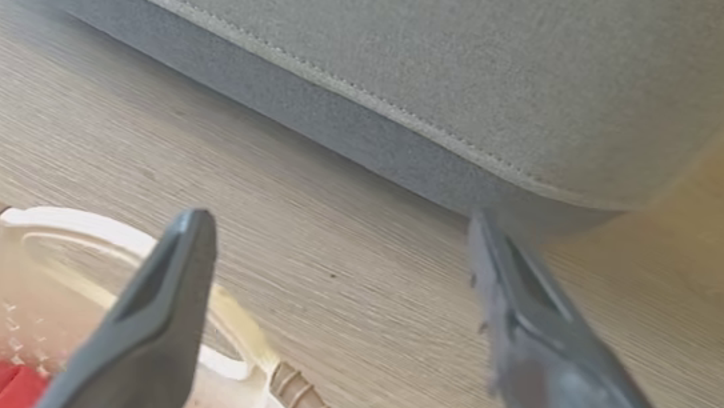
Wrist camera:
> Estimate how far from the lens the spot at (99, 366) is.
7.6 centimeters
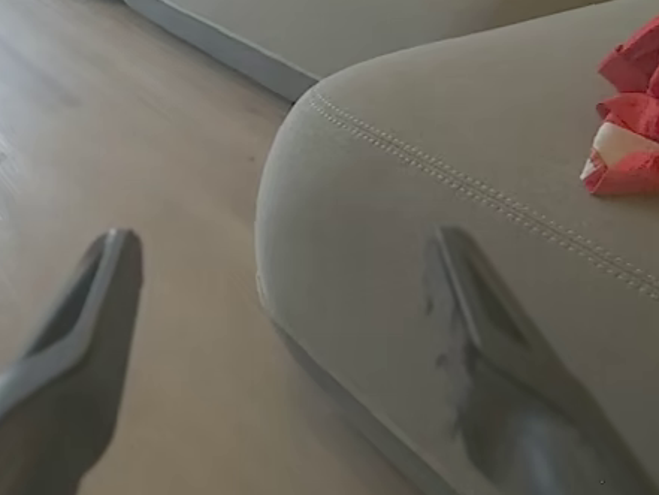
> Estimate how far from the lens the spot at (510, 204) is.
48.3 centimeters
